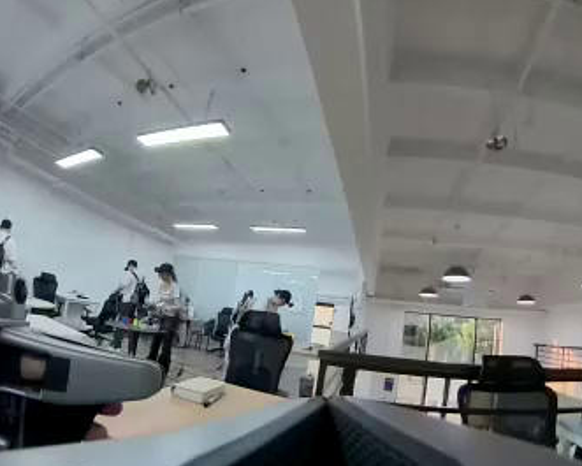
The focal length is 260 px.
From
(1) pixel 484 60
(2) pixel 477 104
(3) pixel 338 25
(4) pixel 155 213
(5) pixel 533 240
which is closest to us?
(3) pixel 338 25

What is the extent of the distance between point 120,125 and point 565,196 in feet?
25.085

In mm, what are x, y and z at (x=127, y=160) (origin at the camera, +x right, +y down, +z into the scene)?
(-3389, -1541, 5193)

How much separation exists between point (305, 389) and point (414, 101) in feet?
13.025

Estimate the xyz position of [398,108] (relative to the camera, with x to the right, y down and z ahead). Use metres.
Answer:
(1.242, -1.539, 2.941)

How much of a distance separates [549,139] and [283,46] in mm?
3397

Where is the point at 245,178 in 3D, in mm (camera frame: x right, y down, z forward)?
(-920, -1096, 5371)

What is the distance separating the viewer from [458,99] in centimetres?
252.5

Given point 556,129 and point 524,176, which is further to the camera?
point 524,176

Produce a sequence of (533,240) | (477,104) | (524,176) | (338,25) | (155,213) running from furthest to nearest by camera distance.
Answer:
1. (155,213)
2. (533,240)
3. (524,176)
4. (477,104)
5. (338,25)

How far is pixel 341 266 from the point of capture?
6.073 m

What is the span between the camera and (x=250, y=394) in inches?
44.83

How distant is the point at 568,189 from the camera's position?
3.029m

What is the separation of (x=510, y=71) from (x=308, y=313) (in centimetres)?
546.3

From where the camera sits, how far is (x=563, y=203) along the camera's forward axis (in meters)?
3.392

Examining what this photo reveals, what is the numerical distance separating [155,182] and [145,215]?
855 mm

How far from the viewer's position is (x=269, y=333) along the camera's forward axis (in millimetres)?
1984

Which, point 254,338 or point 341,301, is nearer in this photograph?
point 254,338

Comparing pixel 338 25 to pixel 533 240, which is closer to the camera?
pixel 338 25

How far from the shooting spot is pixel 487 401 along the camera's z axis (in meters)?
0.811

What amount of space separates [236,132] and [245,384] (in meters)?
3.480

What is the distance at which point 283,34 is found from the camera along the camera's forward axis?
234.5cm

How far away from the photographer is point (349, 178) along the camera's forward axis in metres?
1.843
